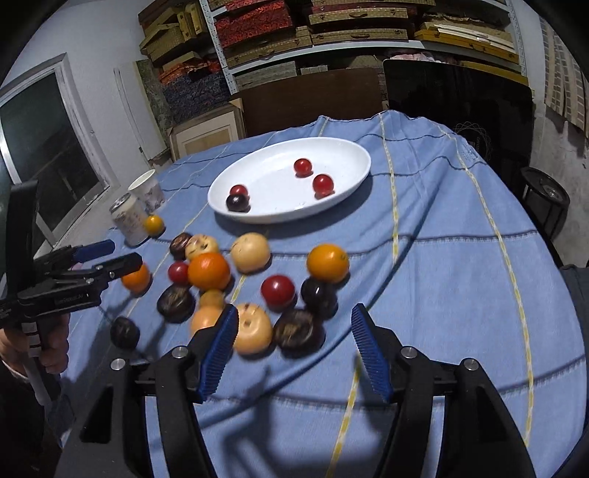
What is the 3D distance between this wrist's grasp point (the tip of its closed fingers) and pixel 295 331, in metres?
0.040

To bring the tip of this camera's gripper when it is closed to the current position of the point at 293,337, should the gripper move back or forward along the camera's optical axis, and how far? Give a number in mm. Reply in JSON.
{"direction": "forward", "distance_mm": 29}

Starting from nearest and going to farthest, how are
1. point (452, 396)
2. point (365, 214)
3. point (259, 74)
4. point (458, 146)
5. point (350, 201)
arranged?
1. point (452, 396)
2. point (365, 214)
3. point (350, 201)
4. point (458, 146)
5. point (259, 74)

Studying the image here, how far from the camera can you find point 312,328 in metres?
0.159

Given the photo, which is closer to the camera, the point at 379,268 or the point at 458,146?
the point at 379,268

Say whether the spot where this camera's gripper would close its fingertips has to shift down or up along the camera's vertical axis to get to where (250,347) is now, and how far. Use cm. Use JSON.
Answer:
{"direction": "down", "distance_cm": 3.8}

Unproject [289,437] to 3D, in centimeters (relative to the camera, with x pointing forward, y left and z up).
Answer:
(12.0, 0.5, -13.2)

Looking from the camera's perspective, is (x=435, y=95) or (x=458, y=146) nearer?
(x=458, y=146)

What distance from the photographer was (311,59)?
38.26 inches

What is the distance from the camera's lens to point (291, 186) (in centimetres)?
34.1

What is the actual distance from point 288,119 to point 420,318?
1333 mm

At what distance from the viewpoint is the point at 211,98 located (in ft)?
4.051

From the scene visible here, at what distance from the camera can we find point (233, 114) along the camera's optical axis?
118.4cm

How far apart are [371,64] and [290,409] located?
1.471 meters

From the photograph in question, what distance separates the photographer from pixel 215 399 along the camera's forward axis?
0.492ft

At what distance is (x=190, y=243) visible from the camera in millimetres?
242

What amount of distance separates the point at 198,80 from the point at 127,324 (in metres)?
1.668

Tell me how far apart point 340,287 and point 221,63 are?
60.16 inches

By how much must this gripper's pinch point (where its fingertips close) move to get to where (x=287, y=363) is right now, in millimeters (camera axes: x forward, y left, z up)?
(32, 8, -52)

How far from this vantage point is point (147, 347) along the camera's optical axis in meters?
0.198

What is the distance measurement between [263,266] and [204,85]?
5.273ft

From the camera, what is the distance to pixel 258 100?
3.743 ft

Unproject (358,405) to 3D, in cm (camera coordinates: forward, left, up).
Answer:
(12.8, -4.3, -10.8)

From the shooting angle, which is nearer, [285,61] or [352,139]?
[352,139]

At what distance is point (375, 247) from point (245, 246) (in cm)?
13.1

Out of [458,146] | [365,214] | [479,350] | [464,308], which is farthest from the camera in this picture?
[458,146]

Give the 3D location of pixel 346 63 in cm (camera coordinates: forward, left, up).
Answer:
(95.8, -29.3, 108.6)
